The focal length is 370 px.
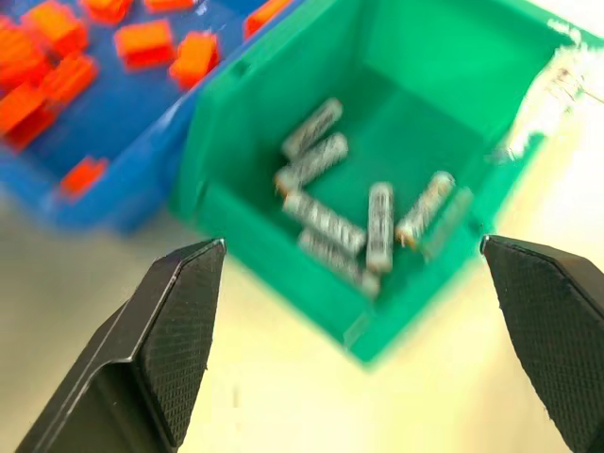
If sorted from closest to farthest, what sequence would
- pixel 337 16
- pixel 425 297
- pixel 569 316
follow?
pixel 569 316 < pixel 425 297 < pixel 337 16

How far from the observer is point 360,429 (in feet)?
0.585

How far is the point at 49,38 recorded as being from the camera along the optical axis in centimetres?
24.1

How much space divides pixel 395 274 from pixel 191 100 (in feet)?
0.432

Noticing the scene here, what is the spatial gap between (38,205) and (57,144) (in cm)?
10.5

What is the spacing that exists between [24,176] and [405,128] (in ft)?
0.708

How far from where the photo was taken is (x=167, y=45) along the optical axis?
0.251 meters

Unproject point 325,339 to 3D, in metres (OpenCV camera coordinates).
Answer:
(0.014, 0.058, 0.191)

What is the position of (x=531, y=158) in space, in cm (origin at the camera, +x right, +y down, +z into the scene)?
(10.9, -3.2, 17.2)

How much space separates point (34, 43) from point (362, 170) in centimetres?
23.3

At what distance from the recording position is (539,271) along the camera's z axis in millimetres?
76

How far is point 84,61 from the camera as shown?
0.806 feet

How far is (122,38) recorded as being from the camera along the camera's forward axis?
0.247m

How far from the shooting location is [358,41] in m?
0.244

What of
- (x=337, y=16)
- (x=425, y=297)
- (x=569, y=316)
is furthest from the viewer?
(x=337, y=16)

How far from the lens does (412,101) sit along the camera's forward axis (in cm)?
26.1

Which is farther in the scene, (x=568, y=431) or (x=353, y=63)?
(x=353, y=63)

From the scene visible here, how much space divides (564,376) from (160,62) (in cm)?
27.9

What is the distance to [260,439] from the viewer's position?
17.4 cm

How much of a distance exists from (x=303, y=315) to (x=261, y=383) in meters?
0.040

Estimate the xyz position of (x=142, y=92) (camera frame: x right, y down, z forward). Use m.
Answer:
(-0.104, -0.089, 0.248)

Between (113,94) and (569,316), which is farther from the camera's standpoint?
(113,94)

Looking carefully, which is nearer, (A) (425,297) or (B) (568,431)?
(B) (568,431)
